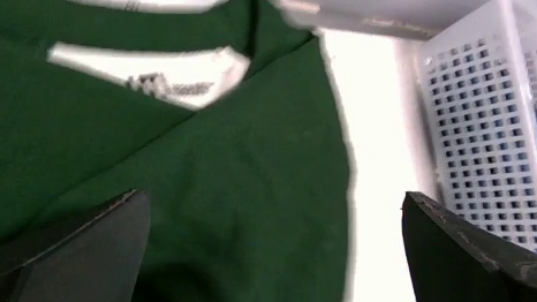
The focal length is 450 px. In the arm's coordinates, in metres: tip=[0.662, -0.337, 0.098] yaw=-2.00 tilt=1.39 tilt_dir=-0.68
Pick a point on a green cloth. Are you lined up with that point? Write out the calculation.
Green cloth: pixel (38, 140)
Going straight down, the gripper lands at: (156, 224)
Offset right in the image ~ -0.053 m
Offset up in the image ~ 0.020 m
Image right, in the arm's axes = (cos(yaw), sin(yaw)) = (cos(-2.00), sin(-2.00)) = (-0.416, -0.909)
Image up, in the arm's axes = (-sin(yaw), cos(yaw)) = (0.909, -0.416)
Move = offset right * image right + offset up * image up = -0.053 * (-0.416, -0.909) + 0.020 * (0.909, -0.416) = (0.040, 0.040) m
Goal = tip + move = (0.662, -0.337) + (0.040, 0.040) = (0.702, -0.297) m
Length of the move = sqrt(0.040**2 + 0.040**2) = 0.057 m
Lined up (within 0.02 m)? 0.057 >= 0.02, so no
